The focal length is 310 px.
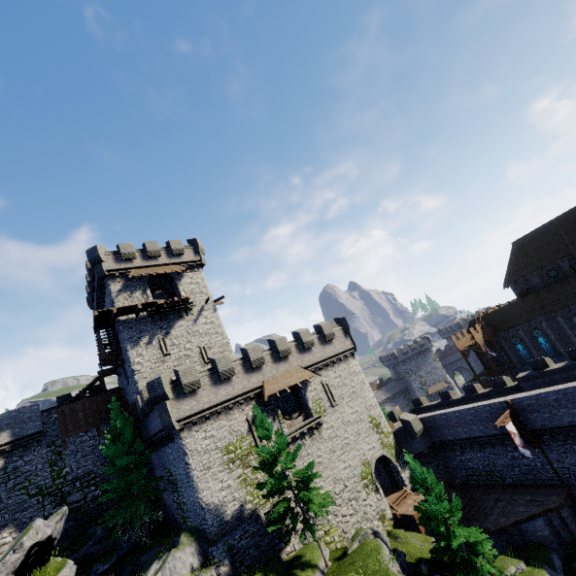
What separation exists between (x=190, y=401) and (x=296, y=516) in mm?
10628

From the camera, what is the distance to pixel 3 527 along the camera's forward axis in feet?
80.6

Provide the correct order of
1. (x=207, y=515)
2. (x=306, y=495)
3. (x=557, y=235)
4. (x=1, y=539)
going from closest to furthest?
(x=306, y=495) < (x=207, y=515) < (x=1, y=539) < (x=557, y=235)

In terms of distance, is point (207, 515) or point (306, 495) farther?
point (207, 515)

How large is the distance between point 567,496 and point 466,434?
24.6 ft

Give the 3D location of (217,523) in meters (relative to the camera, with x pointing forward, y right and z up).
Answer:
(20.63, -4.81, -15.94)

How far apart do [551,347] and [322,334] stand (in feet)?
115

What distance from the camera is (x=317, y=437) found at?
89.0 ft

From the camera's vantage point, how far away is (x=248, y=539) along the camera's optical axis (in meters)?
20.5

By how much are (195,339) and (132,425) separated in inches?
366

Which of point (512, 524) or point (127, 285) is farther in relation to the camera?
point (127, 285)

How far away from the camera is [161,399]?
2229 centimetres

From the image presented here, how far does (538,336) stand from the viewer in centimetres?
4435

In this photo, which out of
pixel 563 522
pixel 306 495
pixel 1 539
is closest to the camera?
pixel 306 495

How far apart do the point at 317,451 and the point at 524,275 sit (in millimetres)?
41661

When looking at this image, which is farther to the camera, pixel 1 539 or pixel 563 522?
pixel 1 539

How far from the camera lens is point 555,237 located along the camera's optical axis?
4472 centimetres

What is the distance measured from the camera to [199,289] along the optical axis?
114 feet

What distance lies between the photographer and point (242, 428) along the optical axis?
24.4 m

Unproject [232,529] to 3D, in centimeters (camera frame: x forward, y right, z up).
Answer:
(2076, -379, -1651)

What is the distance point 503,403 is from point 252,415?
21115 mm

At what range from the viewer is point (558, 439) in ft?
78.1

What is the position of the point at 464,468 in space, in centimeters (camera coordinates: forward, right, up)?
(2995, 1721, -1775)
